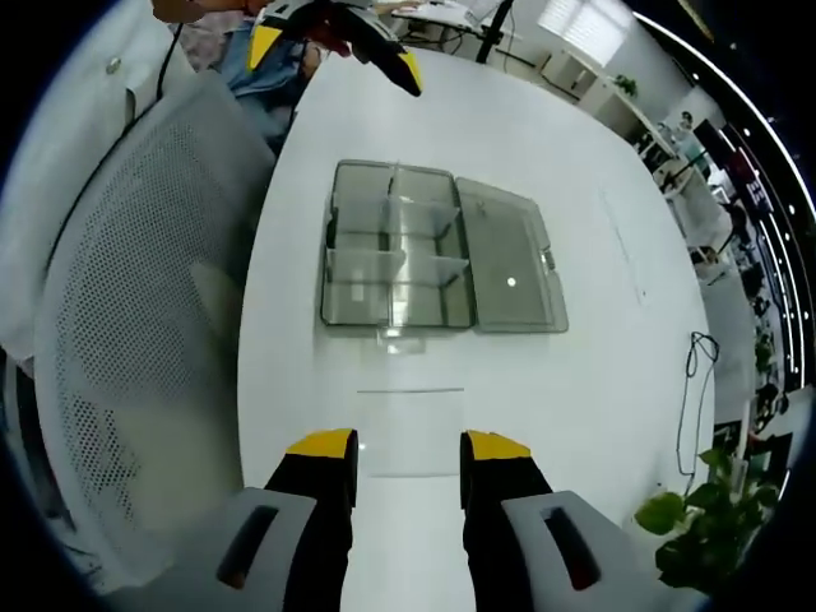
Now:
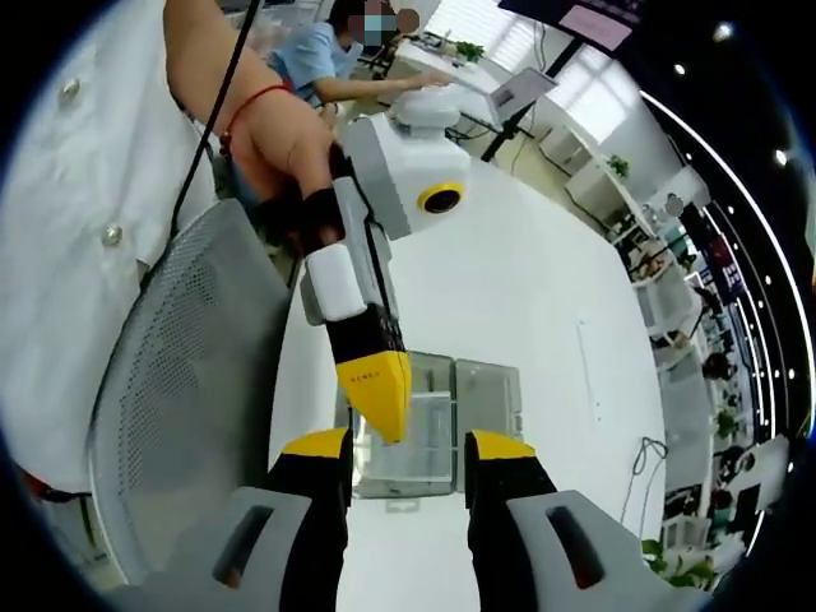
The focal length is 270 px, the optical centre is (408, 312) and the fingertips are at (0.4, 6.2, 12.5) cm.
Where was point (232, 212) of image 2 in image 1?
[211, 79]
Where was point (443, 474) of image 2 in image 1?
[458, 307]
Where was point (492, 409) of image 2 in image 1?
[513, 245]
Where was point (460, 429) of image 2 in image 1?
[473, 255]
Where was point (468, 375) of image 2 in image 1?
[475, 203]
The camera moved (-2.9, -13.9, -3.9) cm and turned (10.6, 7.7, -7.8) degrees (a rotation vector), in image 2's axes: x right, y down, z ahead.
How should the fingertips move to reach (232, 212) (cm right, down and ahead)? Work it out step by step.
Match in image 1: (211, 79)
Lens distortion: too large to triangulate
Depth by eye ≈ 18.4 cm
Right of the camera ≈ -15.1 cm
Down from the camera ≈ -8.6 cm
Offset = (right, down, depth) - fingertips = (-15.1, -8.6, 18.4) - (0.4, 6.2, 12.5) = (-15.5, -14.8, 5.9) cm
Between the fingers? no
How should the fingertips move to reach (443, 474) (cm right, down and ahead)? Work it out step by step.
Match in image 1: (458, 307)
Lens distortion: too large to triangulate
Depth by eye ≈ 26.2 cm
Right of the camera ≈ 3.8 cm
Down from the camera ≈ 18.3 cm
Offset = (right, down, depth) - fingertips = (3.8, 18.3, 26.2) - (0.4, 6.2, 12.5) = (3.4, 12.1, 13.7) cm
Between the fingers? no
